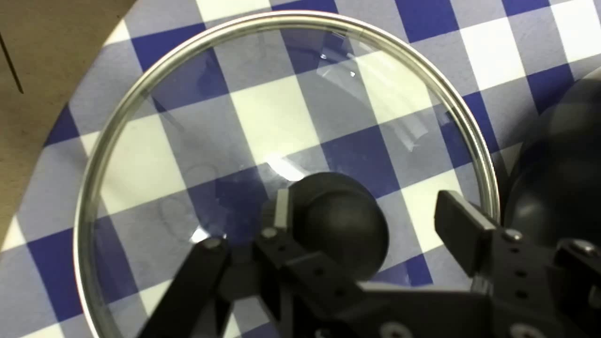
1. what is distance of the dark round knob located at (347, 230) to the camera
(Unit: mm)
145 millimetres or so.
2. When you look at this photo, can you tell me which of the two, the spot at pixel (190, 19) or the spot at pixel (170, 315), is positioned farther away from the camera that took it?
I think the spot at pixel (190, 19).
3. between the spot at pixel (389, 172) and the spot at pixel (272, 258) which is further from camera
The spot at pixel (389, 172) is the farther one.
